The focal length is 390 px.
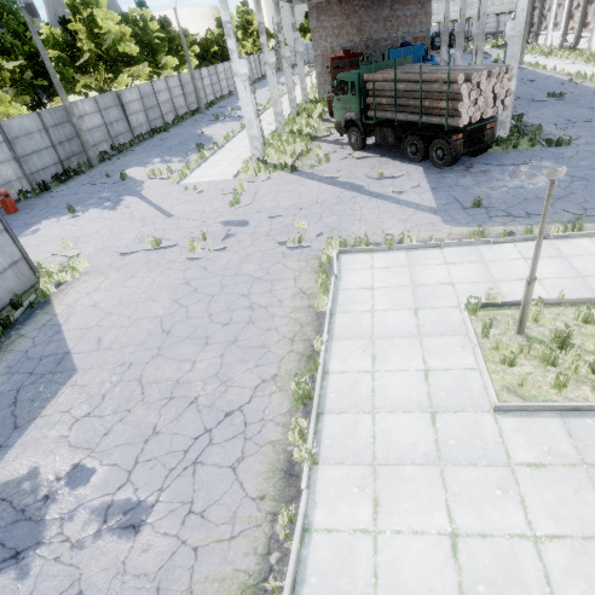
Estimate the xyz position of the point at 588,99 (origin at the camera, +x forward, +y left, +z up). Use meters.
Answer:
(23.55, -18.47, 12.50)

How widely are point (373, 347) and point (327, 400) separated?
166 cm

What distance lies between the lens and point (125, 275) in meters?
12.9

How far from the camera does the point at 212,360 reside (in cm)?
857

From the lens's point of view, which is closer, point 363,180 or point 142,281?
point 142,281

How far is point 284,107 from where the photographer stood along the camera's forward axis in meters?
38.8

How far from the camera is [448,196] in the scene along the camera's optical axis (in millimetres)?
14121

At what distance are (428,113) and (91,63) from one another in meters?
26.9

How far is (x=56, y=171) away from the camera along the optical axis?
25.7 metres

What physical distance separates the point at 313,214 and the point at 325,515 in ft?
36.7

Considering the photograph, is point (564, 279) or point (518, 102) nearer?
point (564, 279)

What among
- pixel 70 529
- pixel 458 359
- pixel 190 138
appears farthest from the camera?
pixel 190 138

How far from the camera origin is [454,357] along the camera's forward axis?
7381mm

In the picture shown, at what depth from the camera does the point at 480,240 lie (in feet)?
35.3

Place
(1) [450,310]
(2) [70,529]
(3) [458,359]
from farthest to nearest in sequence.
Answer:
(1) [450,310] → (3) [458,359] → (2) [70,529]

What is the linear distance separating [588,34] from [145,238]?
55.1 metres

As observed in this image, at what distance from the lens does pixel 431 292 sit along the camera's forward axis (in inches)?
367

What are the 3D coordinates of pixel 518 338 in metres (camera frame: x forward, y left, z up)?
(7.50, -4.50, -0.83)

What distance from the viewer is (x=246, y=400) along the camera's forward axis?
7415 mm

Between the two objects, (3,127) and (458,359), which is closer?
(458,359)

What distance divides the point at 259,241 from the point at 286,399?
24.0 feet

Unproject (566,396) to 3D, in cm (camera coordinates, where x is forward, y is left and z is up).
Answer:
(618, -459, -168)

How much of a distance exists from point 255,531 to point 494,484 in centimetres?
343
